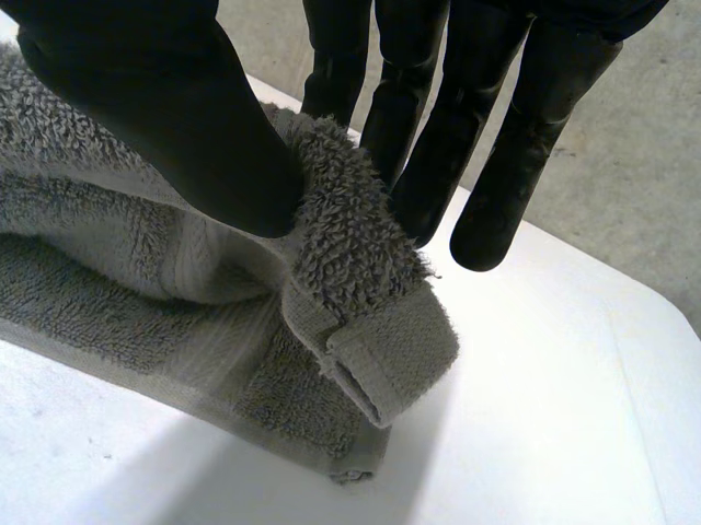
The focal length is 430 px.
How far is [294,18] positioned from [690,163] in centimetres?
59.5

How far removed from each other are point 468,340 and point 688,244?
47.3 cm

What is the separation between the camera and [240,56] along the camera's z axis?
737 millimetres

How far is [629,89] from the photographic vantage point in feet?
1.770

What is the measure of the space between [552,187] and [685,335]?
24.4 centimetres

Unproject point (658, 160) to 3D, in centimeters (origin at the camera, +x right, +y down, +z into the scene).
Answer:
(40.3, -12.8, 55.1)

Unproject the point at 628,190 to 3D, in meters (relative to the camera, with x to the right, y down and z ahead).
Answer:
(0.379, -0.092, 0.576)

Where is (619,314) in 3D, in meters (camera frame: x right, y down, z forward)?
(0.289, 0.059, 0.453)

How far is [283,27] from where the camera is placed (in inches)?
27.14

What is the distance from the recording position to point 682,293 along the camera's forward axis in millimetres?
590

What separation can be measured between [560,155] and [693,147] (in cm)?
15.0

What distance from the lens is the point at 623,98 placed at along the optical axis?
0.545 m

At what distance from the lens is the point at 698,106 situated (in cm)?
51.9

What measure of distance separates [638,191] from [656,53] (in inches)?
6.67

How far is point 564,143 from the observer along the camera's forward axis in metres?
0.587

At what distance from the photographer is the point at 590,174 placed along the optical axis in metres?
0.587

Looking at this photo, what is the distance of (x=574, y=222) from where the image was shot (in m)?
0.615

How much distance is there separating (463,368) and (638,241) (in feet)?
1.562
